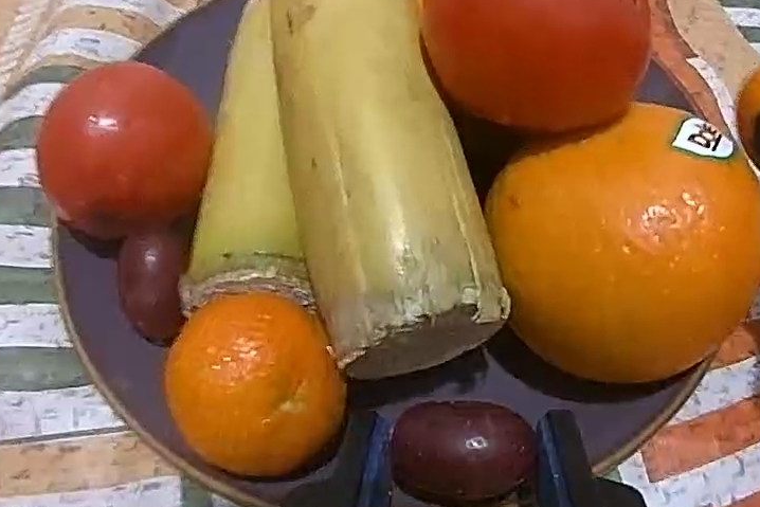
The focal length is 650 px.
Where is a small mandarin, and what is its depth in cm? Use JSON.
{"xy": [255, 382], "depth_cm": 11.4}
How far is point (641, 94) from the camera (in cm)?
20.2
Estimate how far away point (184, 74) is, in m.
0.18
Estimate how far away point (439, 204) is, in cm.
12.2
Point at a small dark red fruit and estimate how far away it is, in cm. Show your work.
Position in the image: (464, 451)
Edges: (462, 400), (462, 506)
Span in the image = 506 - 400 = 106 px
True span ~ 2.0 cm
Distance from the camera = focal length * true span / span in the image = 650 * 2.0 / 106 = 12.3 cm
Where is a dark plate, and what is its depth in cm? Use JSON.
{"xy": [89, 313], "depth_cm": 14.0}
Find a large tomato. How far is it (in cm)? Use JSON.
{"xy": [534, 19], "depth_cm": 11.5}
